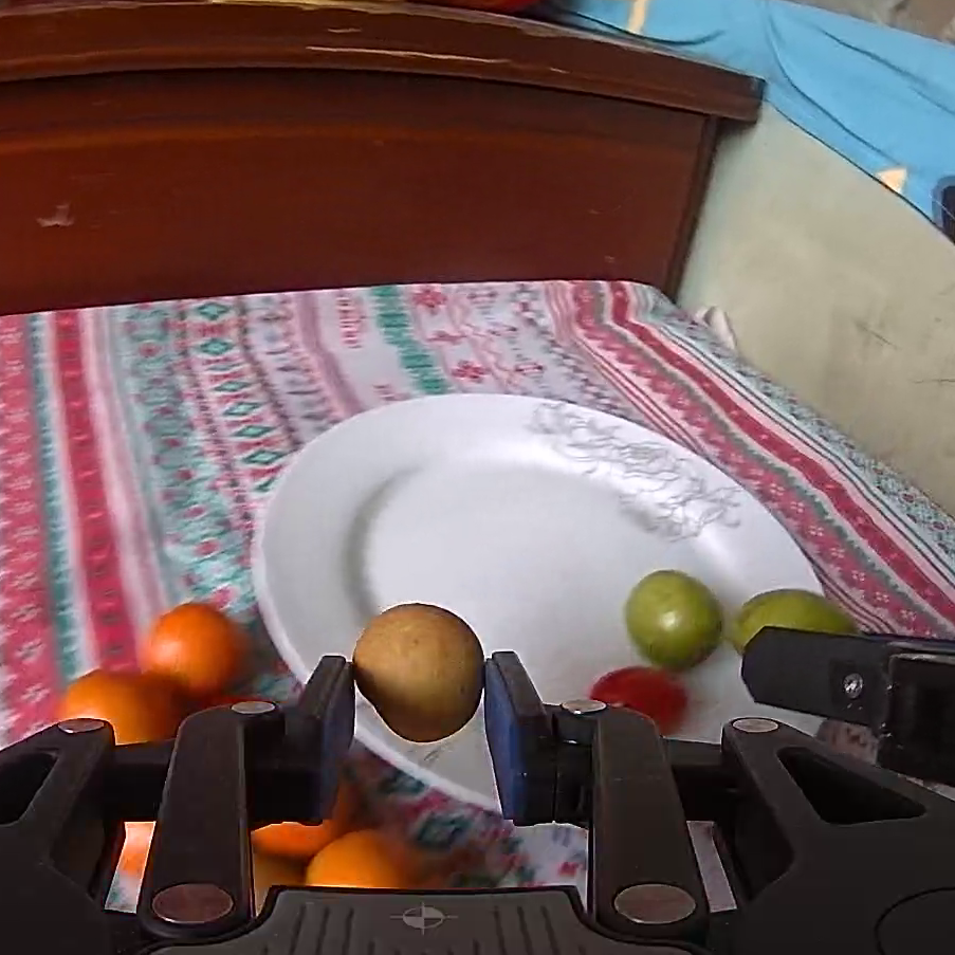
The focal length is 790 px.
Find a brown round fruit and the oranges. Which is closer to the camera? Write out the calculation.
Brown round fruit: pixel (420, 672), depth ≈ 15.0 cm
Oranges: pixel (193, 648), depth ≈ 20.1 cm
Compare the depths: 15.0 < 20.1
Answer: brown round fruit
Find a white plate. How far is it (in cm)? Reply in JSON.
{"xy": [510, 516], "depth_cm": 29.4}
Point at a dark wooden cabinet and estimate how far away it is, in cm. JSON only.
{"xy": [309, 178], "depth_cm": 35.7}
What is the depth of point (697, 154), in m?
0.441
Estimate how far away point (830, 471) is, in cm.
35.0
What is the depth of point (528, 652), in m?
0.240
